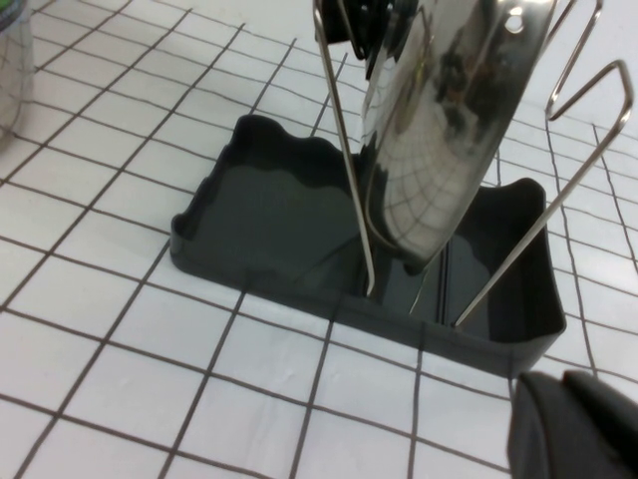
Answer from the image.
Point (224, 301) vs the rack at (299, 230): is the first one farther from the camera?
No.
